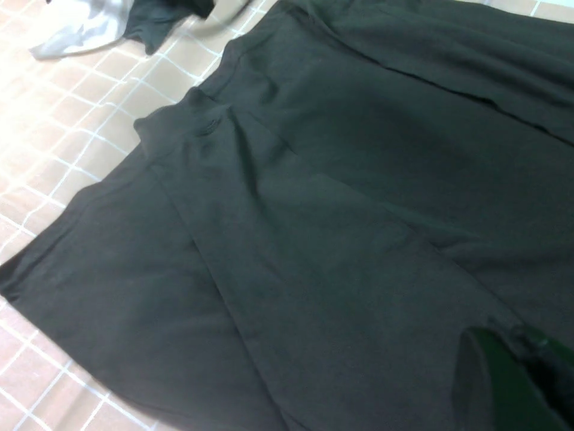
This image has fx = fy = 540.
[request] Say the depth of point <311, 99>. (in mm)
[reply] approximately 528 mm
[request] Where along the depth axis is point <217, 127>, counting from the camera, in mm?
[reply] approximately 535 mm
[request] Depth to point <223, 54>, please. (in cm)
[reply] approximately 61.6 cm
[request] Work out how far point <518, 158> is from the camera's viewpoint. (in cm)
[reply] approximately 44.2 cm
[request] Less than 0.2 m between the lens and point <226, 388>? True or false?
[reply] false
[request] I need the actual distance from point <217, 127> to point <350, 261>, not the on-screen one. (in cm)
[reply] approximately 20.0 cm
